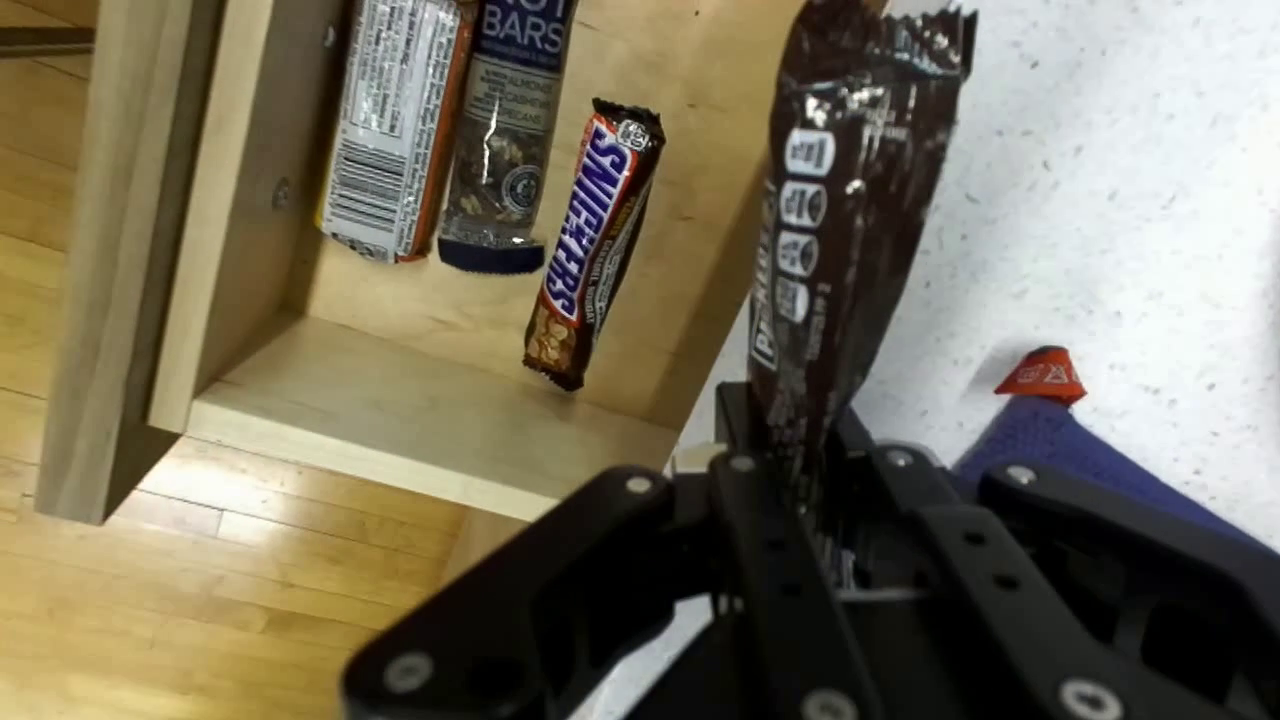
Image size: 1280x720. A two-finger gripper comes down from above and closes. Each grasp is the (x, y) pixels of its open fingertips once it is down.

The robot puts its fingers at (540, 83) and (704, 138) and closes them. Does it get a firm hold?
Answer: No

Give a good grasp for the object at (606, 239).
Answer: [[531, 228], [652, 263]]

